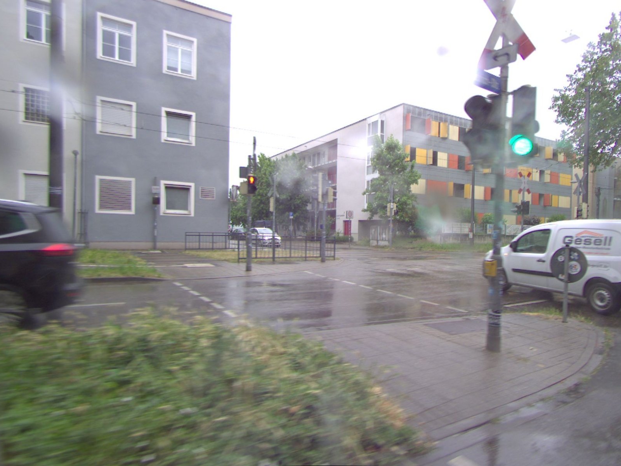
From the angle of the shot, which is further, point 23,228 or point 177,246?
point 177,246

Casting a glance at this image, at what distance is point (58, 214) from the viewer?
511 centimetres

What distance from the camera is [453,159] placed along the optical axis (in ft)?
126

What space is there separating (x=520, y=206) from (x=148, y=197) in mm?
20776

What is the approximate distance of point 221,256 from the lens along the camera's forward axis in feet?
49.9

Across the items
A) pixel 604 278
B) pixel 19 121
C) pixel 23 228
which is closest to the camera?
pixel 23 228

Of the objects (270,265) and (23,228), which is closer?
(23,228)

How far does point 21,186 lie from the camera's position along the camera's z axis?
18429 millimetres

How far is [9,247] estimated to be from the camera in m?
4.85

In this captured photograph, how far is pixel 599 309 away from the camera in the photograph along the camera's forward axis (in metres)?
7.07

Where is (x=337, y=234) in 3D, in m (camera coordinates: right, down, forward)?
(2.94, 0.15, 40.37)

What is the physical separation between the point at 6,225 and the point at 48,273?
2.33ft

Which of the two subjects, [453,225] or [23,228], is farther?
[453,225]

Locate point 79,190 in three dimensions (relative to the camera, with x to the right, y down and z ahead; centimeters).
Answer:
(-1135, -199, 1945)

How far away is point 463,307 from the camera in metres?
7.23

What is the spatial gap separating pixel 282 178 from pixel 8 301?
4069cm

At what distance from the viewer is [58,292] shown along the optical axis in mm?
4991

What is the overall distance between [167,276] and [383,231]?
2172 centimetres

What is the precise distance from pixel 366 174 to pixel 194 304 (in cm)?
2255

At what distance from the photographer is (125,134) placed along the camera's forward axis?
20.4 meters

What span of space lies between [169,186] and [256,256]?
29.5ft

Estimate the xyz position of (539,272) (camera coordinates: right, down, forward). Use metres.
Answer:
(5.24, 0.88, 8.49)

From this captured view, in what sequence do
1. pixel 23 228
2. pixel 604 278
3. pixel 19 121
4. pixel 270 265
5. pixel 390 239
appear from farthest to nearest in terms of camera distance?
pixel 390 239, pixel 19 121, pixel 270 265, pixel 604 278, pixel 23 228
